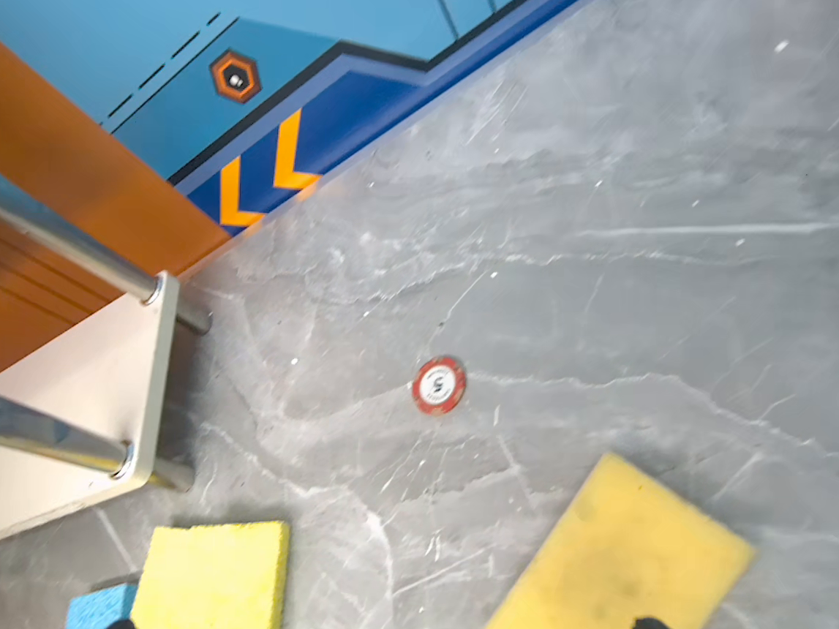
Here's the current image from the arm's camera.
Hauling the red poker chip located at (440, 381) over to the thick yellow sponge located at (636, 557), which side of the red poker chip located at (440, 381) is the leading side, left or right?
A) left
B) right
Answer: B
Reading this image like a line of English text, which would you reach first, the thick yellow sponge or the red poker chip located at (440, 381)?
A) the thick yellow sponge
B) the red poker chip
Answer: B
Suppose the thick yellow sponge were placed in the red poker chip located at (440, 381)'s spot. Would it appear larger in the camera image than it does now?
A) yes
B) no
Answer: B
If a point cloud filter discards everything beyond a cutoff distance, which of the red poker chip located at (440, 381) or the thick yellow sponge could survive while the other is cut?
A) the thick yellow sponge
B) the red poker chip
Answer: A
Sweeping your gaze down the frame from its upper edge, which would you notice first, the red poker chip located at (440, 381) or the thick yellow sponge?
A) the thick yellow sponge
B) the red poker chip
Answer: B
Scanning the photo bottom row first and moving up, which gets encountered later, the thick yellow sponge or the red poker chip located at (440, 381)?
A) the thick yellow sponge
B) the red poker chip
Answer: B
